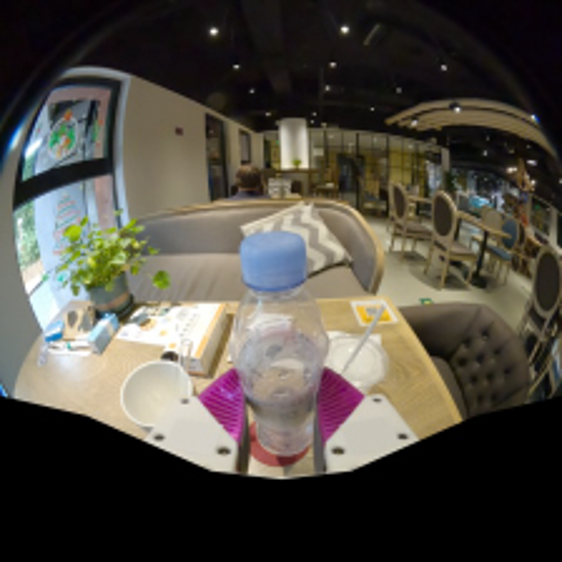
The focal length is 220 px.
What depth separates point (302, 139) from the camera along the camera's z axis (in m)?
4.271

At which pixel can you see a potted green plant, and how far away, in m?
(101, 259), 0.394 m

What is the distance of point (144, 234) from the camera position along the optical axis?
4.750 ft

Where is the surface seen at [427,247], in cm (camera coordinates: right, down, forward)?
(243.8, -54.8, 305.8)

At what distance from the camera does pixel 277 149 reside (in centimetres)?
570.9

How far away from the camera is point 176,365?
8.31 inches

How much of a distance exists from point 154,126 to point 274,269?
2.605 metres

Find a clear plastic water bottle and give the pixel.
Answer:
[279,352]

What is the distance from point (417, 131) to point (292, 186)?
14.051ft

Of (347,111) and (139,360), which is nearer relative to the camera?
(139,360)

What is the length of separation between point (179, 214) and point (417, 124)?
5558 millimetres

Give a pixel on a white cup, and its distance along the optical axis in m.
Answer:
[156, 392], 0.207 m

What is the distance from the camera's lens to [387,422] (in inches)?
2.77

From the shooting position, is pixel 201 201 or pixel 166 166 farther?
pixel 201 201

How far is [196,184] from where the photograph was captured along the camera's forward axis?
279.6cm

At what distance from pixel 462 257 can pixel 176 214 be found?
2.653 meters

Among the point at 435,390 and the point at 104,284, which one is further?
the point at 104,284

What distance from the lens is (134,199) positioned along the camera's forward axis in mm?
1553

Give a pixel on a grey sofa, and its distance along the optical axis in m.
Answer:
(337, 282), 1.054 m

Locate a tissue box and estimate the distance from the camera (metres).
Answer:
(206, 337), 0.367 metres

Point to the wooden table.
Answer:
(76, 370)

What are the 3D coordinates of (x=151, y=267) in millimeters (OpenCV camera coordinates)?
(-891, -86, 1305)

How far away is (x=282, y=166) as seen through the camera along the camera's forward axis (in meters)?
4.590
